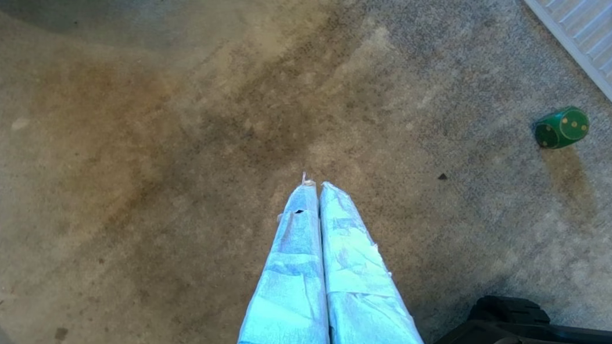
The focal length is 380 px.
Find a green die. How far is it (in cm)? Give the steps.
Position in the image: (561, 128)
Edge pixels: (555, 112), (569, 145)
Size in the image = sqrt((569 - 555)**2 + (145 - 112)**2) = 36 px
Actual size ~ 5.2 cm
Depth = focal length * actual size / size in the image = 380 * 5.2 / 36 = 54.9 cm
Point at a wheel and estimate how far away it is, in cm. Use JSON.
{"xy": [497, 308], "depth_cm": 52.0}
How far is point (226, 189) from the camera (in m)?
0.597
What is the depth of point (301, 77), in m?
0.591
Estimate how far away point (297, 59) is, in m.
0.590
